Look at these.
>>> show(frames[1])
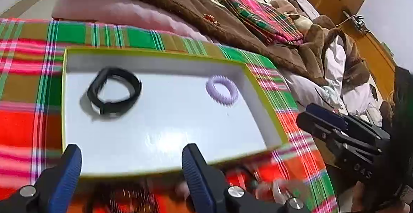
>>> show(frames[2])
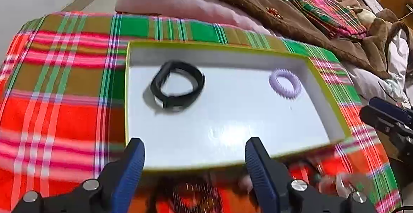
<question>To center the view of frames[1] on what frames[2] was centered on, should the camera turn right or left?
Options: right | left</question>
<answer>left</answer>
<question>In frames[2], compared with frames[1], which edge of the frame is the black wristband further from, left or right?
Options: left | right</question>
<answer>left</answer>
